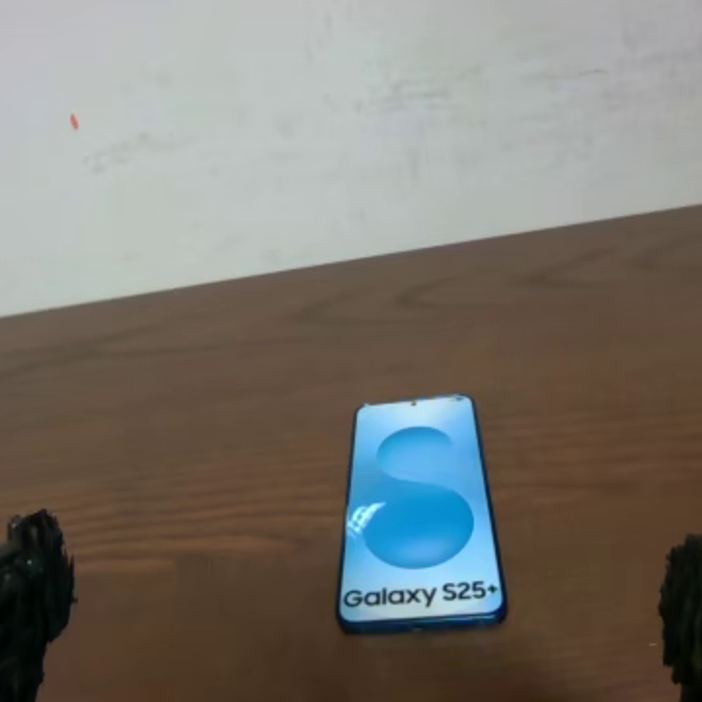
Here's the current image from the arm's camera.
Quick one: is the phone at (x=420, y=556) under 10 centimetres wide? yes
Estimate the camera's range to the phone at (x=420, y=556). ~29.5 centimetres
